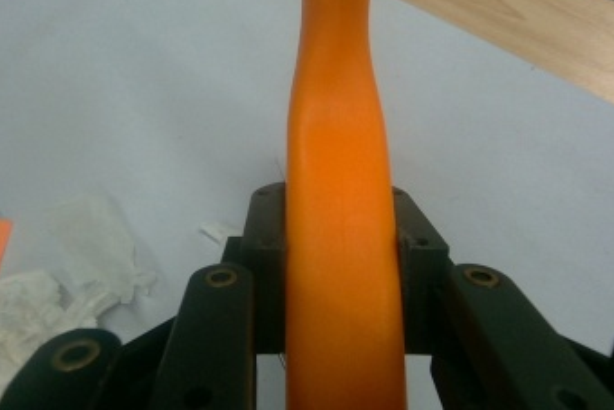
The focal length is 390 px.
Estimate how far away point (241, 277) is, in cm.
7.1
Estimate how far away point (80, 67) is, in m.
0.215
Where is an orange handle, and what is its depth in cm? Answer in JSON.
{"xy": [344, 344], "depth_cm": 7.3}
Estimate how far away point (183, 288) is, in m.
0.163
